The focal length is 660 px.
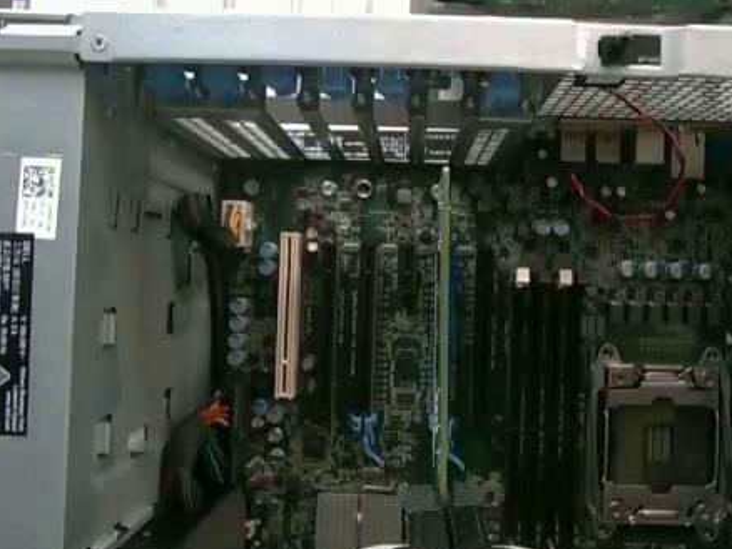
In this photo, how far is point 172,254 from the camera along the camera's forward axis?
0.986ft

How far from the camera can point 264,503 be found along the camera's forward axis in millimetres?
355

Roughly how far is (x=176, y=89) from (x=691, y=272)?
269mm

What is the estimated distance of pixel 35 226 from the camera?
8.46 inches

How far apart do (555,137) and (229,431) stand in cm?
22.5

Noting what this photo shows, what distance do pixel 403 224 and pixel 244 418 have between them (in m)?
0.13

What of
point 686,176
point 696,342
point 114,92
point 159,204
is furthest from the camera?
point 696,342

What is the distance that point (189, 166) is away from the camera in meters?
0.31

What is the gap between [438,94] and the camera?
0.24 meters

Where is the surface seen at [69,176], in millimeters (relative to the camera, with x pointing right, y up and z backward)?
(-94, 32, -215)

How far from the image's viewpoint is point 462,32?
0.658ft

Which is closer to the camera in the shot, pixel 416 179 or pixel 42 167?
pixel 42 167

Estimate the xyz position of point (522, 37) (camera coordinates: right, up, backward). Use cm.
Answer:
(4.8, 7.4, -20.0)

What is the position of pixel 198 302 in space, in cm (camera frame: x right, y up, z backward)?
(-8.4, -1.4, -33.6)

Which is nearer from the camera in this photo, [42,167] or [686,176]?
[42,167]

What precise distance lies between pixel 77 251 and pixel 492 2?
0.747ft

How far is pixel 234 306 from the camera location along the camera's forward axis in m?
0.35

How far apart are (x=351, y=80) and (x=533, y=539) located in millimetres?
250

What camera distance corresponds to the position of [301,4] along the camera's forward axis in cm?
37.4

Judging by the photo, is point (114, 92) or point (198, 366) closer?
point (114, 92)

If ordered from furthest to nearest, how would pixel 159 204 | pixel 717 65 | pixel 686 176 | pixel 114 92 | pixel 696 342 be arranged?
pixel 696 342 > pixel 686 176 > pixel 159 204 > pixel 114 92 > pixel 717 65

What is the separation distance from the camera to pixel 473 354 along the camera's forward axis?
0.35 m

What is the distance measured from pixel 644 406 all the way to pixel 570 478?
0.05 meters
